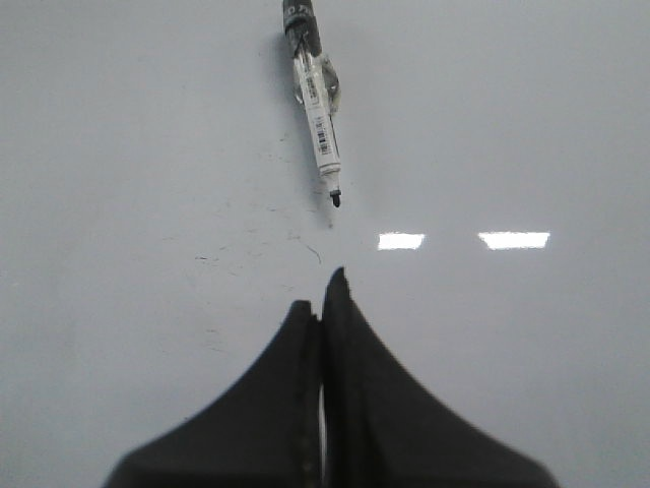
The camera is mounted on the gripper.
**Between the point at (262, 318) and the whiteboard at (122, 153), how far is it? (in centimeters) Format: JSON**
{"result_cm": 14.1}

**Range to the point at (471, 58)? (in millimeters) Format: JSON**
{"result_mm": 328}

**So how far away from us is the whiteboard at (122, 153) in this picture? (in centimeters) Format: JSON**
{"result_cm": 32.5}

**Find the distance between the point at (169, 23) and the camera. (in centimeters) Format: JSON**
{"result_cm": 33.5}

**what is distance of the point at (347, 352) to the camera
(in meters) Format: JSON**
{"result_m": 0.093}

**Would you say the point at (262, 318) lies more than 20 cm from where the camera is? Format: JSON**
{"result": true}

